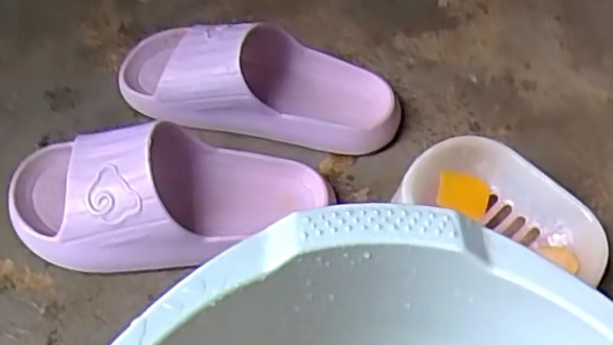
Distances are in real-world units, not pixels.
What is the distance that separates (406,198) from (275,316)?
16.5 centimetres

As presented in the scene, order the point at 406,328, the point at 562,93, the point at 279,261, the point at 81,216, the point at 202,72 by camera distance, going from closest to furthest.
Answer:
1. the point at 279,261
2. the point at 406,328
3. the point at 81,216
4. the point at 202,72
5. the point at 562,93

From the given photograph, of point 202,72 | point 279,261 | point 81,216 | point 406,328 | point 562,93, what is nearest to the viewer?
point 279,261

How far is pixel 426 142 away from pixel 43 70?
0.374 metres

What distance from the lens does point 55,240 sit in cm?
49.7

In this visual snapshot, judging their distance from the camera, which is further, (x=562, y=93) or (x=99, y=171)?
(x=562, y=93)

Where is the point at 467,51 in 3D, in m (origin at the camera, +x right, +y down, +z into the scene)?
(0.163, -0.123, 0.664)

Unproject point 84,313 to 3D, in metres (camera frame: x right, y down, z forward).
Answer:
(-0.168, 0.106, 0.493)

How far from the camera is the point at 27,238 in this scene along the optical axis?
1.667 feet

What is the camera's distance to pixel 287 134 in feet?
1.901

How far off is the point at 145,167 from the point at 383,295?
20.0 centimetres

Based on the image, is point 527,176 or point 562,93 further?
point 562,93

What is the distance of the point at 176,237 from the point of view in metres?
0.493

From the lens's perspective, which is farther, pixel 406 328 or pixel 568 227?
pixel 568 227

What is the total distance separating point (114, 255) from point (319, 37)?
12.54 inches

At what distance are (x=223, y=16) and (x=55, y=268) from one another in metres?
0.324

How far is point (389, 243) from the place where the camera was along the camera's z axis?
0.357 meters

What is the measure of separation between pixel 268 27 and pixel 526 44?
0.272 metres

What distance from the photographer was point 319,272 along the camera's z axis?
1.212 feet

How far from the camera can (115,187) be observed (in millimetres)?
487

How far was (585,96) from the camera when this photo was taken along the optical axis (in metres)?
0.639

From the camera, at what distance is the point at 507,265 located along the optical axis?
1.176 feet

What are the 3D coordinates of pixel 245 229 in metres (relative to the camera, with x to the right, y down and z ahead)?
(-0.049, 0.046, 0.527)
